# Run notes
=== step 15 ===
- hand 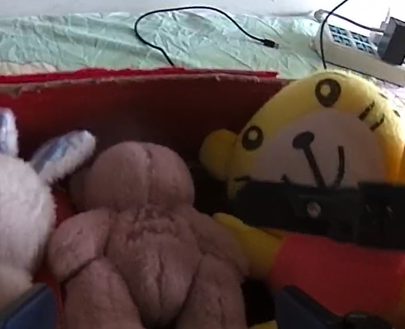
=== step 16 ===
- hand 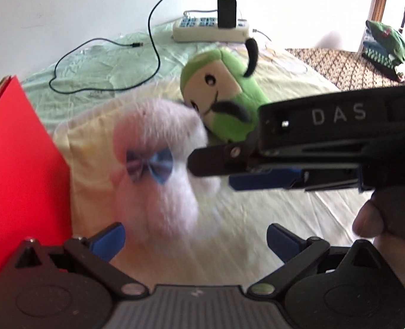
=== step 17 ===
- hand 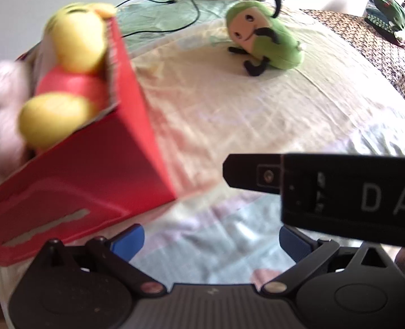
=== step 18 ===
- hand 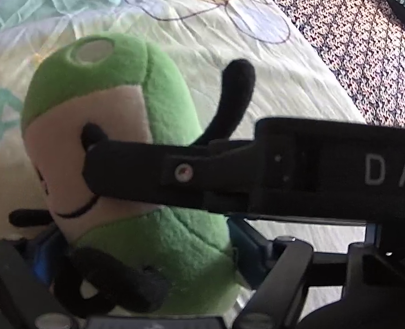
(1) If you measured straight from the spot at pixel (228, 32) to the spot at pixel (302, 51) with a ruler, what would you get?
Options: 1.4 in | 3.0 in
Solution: 3.0 in
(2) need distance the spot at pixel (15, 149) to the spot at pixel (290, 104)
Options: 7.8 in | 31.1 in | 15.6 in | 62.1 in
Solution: 7.8 in
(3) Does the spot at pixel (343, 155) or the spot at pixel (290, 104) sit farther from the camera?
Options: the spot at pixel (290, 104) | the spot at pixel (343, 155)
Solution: the spot at pixel (290, 104)
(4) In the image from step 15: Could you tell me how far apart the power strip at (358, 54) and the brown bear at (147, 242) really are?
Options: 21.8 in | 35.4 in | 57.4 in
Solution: 21.8 in
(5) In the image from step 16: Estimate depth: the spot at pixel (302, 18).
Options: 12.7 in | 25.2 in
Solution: 25.2 in
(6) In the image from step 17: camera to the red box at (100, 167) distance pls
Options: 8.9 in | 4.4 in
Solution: 4.4 in
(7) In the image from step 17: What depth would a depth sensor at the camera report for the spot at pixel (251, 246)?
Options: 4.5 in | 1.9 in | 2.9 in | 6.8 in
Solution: 6.8 in
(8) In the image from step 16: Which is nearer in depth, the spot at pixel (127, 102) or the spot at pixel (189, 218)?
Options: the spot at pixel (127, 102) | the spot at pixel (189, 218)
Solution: the spot at pixel (189, 218)
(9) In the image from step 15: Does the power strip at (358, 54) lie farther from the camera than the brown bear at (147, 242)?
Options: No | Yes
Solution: Yes
